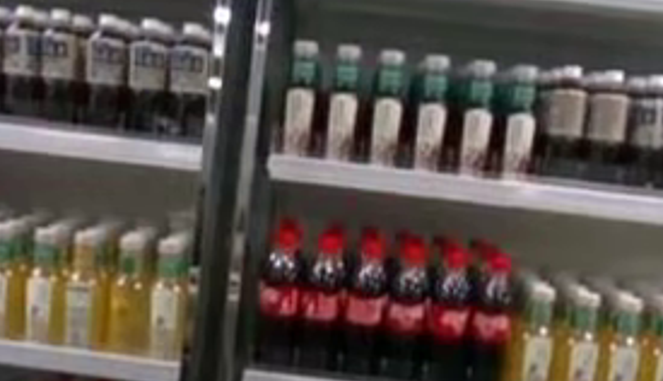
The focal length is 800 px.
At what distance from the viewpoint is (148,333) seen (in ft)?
4.336

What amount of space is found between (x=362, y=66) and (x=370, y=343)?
0.471m

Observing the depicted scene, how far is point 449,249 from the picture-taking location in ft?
4.697

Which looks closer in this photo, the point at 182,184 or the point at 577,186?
the point at 577,186

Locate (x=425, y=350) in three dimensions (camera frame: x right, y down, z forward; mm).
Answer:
(158, 271, 1336)

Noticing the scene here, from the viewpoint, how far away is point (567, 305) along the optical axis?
1335mm

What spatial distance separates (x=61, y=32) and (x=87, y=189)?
36.9cm

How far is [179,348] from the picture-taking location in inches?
51.82

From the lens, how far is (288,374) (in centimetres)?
127.9

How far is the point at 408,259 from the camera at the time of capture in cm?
134.9

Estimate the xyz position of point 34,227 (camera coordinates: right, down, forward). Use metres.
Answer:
(-0.542, 0.068, 1.435)

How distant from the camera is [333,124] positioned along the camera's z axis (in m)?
1.367

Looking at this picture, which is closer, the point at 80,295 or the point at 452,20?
the point at 80,295

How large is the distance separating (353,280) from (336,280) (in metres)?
0.028

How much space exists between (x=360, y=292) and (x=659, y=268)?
28.02 inches

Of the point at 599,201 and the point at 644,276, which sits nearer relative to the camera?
the point at 599,201

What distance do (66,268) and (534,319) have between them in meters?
0.795

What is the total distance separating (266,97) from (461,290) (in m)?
0.447

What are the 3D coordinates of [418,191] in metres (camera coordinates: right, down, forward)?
(0.139, 0.005, 1.319)

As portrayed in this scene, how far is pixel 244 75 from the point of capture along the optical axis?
48.91 inches

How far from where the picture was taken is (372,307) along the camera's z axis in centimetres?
132.6
